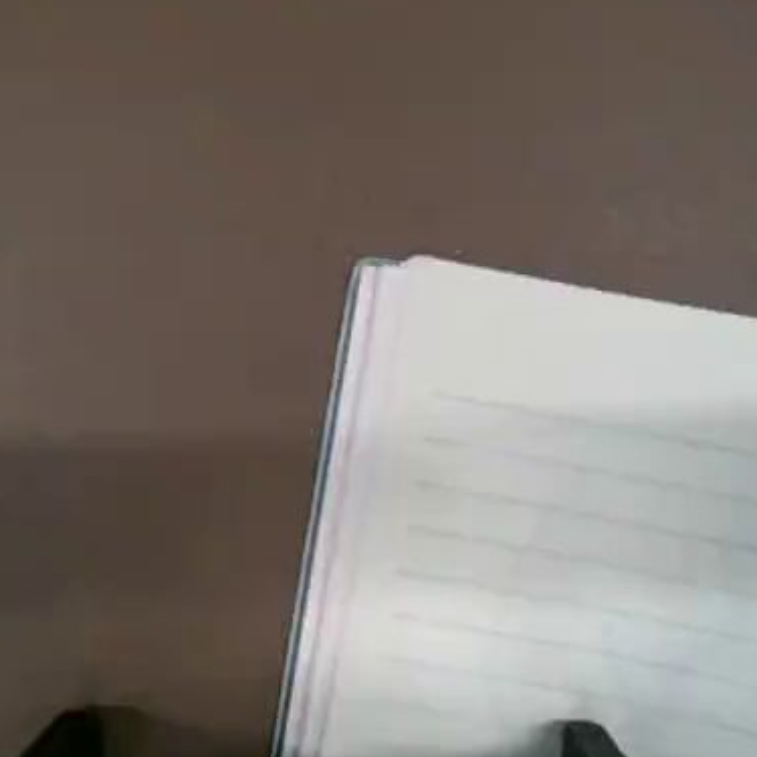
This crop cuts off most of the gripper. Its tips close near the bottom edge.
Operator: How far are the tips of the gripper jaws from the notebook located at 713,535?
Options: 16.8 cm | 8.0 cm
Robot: 8.0 cm
